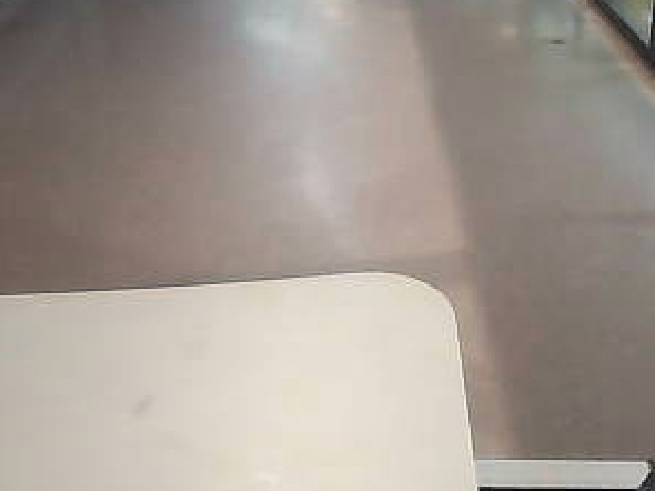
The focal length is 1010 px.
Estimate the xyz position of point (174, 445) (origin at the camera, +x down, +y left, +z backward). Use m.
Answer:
(0.092, 0.070, -0.480)

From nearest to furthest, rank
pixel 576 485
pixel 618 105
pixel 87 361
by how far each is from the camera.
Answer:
pixel 87 361
pixel 576 485
pixel 618 105

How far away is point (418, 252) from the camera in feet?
6.83

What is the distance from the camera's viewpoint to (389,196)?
2326 millimetres

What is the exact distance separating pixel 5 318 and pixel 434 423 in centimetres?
25.2

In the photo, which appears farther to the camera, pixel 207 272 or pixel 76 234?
pixel 76 234

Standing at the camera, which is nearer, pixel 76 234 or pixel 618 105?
pixel 76 234

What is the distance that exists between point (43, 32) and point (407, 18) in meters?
1.27

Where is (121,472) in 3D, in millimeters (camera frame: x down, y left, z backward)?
(101, 92, -466)

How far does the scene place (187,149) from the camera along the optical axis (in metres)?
2.59

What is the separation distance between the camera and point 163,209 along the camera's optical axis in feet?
7.48

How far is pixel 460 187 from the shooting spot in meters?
2.35

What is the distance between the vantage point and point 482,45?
10.919 feet

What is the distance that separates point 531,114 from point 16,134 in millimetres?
1385

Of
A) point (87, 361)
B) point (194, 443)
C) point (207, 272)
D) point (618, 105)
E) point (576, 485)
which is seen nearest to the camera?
point (194, 443)

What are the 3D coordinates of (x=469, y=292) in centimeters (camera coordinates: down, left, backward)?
(9.0, -27.3, -193.0)

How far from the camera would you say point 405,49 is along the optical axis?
3.31 metres

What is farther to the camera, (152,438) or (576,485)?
(576,485)

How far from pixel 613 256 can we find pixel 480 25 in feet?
5.59

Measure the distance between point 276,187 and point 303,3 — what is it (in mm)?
1642

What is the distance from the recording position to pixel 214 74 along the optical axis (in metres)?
3.10

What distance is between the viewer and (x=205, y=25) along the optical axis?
356.2 centimetres

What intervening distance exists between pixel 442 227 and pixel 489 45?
1.35 meters
